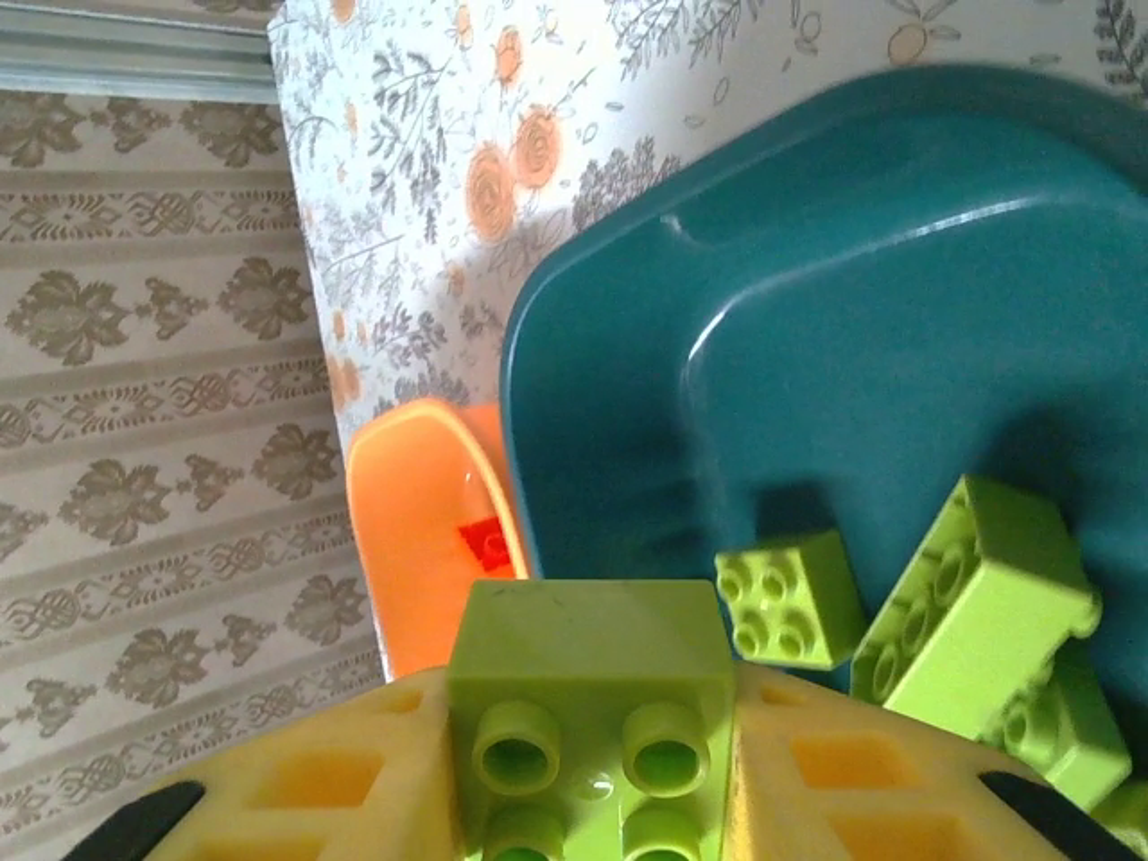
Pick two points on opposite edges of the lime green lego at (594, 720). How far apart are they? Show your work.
True span ≈ 3.1 cm
Edge pixels: (451, 720), (730, 720)
Span in pixels = 730 - 451 = 279 px
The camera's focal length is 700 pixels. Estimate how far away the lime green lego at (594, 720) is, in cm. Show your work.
Depth = focal length · true span / span in pixels = 700 · 3.1 / 279 = 7.8 cm
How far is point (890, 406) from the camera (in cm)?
17.0
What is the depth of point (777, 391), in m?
0.196
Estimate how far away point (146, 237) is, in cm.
52.9
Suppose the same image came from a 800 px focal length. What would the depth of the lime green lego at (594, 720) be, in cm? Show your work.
Depth = focal length · true span / span in pixels = 800 · 3.1 / 279 = 8.9 cm
